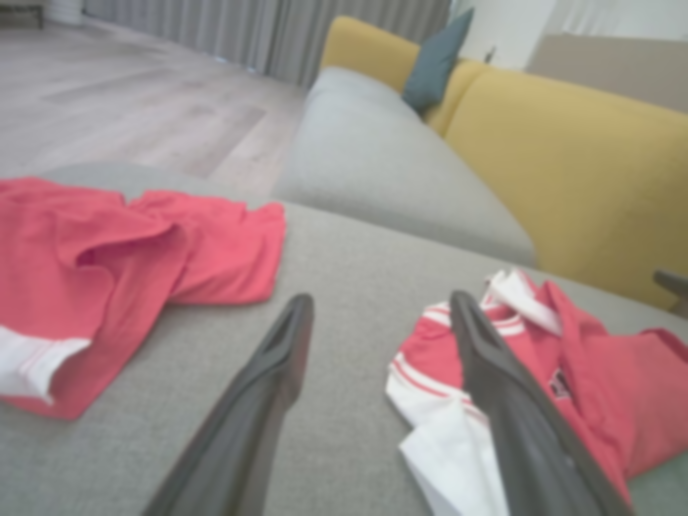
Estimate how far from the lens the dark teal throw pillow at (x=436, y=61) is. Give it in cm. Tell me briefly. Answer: Around 169.9 centimetres.
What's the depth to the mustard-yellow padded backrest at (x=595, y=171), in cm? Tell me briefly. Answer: 66.7 centimetres or so.
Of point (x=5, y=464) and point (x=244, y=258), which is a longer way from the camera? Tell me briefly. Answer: Point (x=244, y=258) sits farther back.
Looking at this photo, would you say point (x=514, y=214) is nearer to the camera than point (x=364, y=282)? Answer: No
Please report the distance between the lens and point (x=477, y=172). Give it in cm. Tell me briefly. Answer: I'd say 116.0 centimetres.
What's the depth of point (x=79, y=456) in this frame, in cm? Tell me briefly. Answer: 16.3 centimetres from the camera.
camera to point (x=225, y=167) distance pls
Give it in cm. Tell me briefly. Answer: That's 137.2 centimetres.
